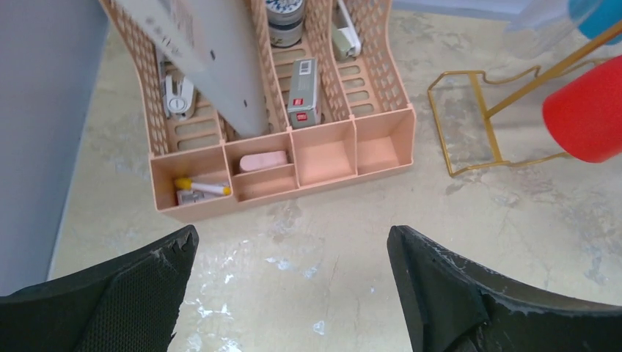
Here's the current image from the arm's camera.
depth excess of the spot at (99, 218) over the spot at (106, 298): 33.0 cm
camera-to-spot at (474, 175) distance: 48.8 cm
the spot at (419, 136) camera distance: 49.6 cm
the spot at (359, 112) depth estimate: 49.2 cm
